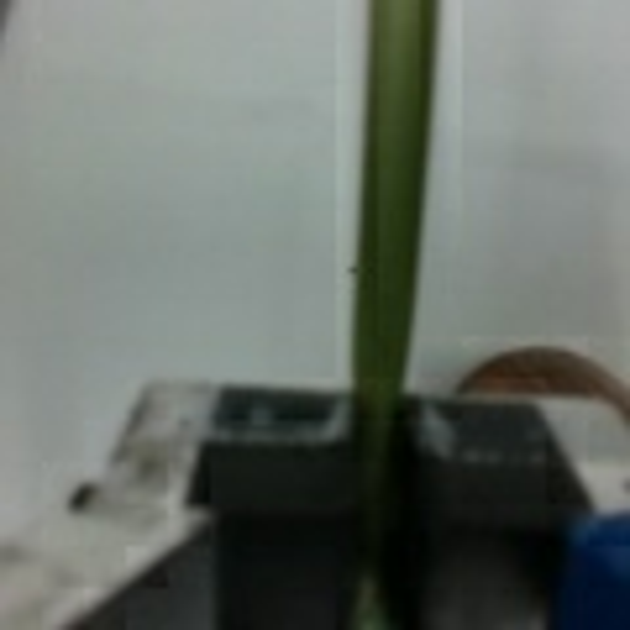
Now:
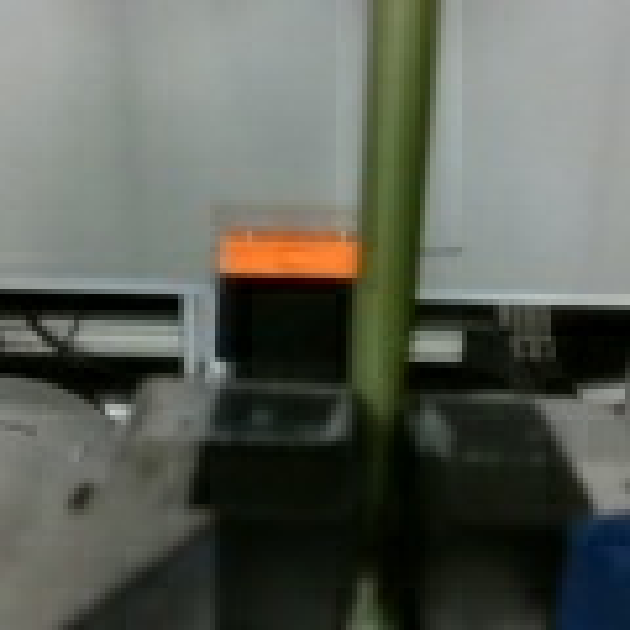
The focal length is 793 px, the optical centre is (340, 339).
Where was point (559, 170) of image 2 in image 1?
out of view
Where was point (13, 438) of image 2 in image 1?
out of view
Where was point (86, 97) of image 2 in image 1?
out of view
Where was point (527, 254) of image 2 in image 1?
out of view
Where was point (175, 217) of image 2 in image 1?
out of view
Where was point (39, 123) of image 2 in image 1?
out of view
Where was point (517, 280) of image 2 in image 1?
out of view
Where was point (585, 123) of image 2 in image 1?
out of view
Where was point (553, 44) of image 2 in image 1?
out of view
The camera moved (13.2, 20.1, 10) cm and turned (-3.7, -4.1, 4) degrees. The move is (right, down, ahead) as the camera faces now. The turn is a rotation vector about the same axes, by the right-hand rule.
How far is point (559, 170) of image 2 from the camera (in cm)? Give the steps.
Match in image 1: out of view, so can't triangulate
Depth ≈ 30.3 cm
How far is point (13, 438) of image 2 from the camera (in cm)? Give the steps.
Match in image 1: out of view, so can't triangulate
Depth ≈ 39.5 cm
